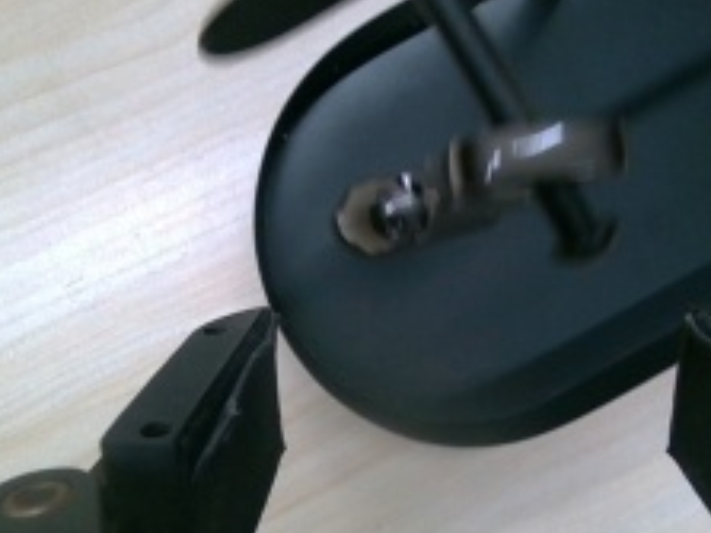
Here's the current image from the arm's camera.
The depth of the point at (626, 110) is 26.1 cm.
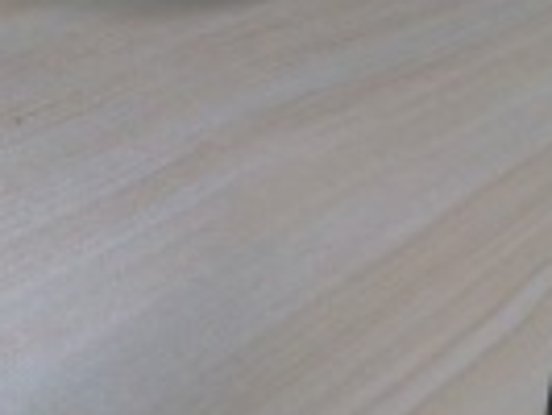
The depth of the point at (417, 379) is 17.3 cm.
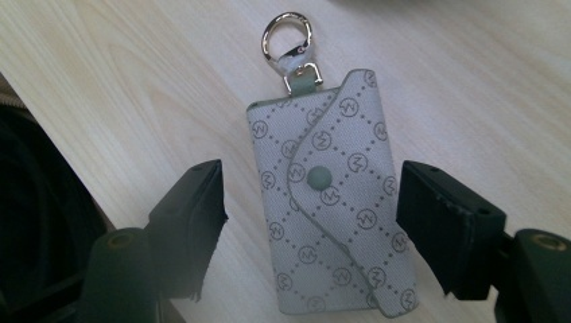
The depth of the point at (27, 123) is 25.9 cm.
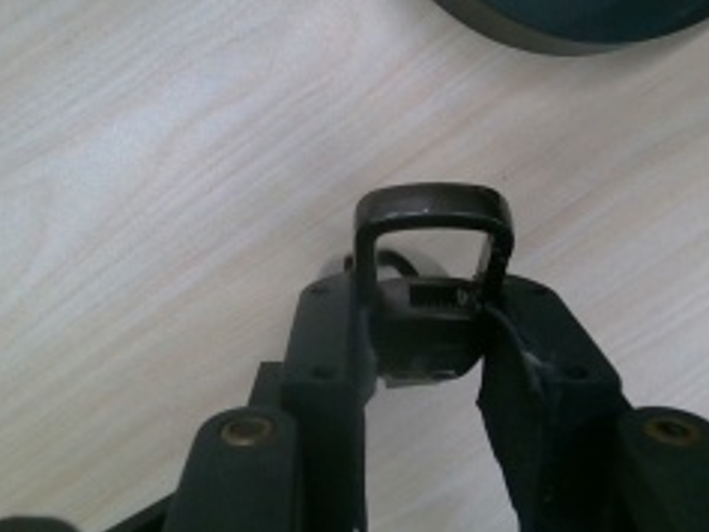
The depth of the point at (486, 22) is 21.1 cm.
